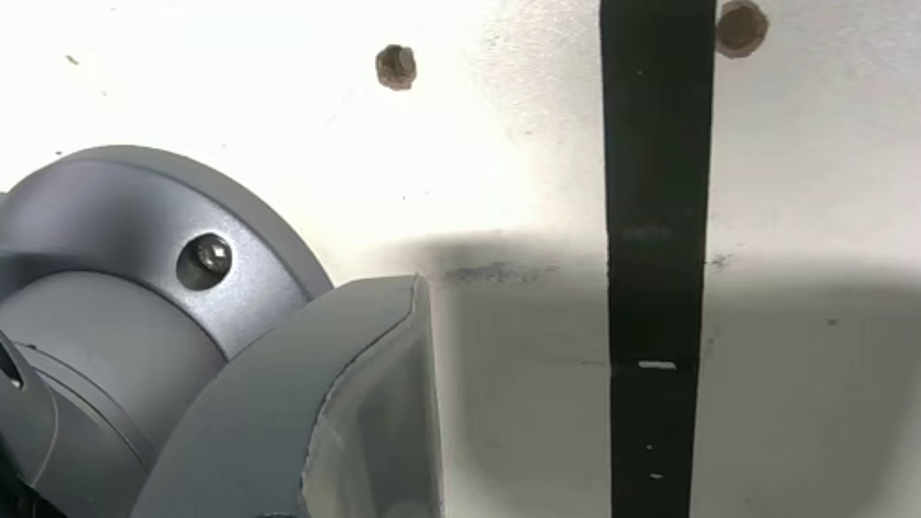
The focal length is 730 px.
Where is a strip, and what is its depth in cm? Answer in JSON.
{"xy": [658, 275], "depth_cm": 15.5}
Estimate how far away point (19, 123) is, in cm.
17.7
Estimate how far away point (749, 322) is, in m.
0.155
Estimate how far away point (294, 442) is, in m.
0.083
